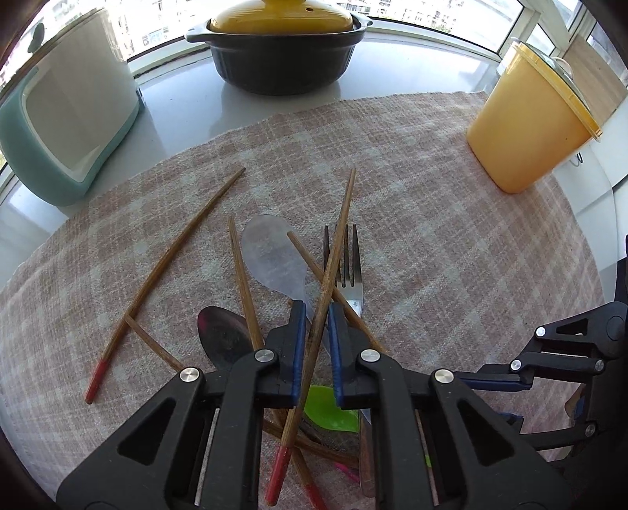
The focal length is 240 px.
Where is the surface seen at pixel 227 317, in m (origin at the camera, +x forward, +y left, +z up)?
(0.121, 0.048, -0.038)

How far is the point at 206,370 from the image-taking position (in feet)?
0.389

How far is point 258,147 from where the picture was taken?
17.7cm

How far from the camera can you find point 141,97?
178 mm

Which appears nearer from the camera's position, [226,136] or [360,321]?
[360,321]

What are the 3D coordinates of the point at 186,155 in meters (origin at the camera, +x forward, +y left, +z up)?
(0.169, 0.106, 0.076)

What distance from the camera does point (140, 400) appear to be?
10.2cm

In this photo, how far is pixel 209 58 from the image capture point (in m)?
0.237

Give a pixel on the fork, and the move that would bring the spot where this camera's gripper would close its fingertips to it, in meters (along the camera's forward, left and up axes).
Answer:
(345, 270), offset (0.018, -0.019, 0.021)

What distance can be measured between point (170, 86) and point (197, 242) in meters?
0.230

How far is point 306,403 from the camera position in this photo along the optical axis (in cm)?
11.2

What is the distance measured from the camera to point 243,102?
201 mm

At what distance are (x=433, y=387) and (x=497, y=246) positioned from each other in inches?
6.89

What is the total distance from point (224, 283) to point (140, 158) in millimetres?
148

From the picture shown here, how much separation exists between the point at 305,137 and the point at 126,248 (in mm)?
166

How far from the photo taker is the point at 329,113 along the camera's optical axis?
20.0 cm

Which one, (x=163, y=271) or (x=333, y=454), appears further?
(x=163, y=271)

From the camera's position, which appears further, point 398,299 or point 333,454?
point 398,299
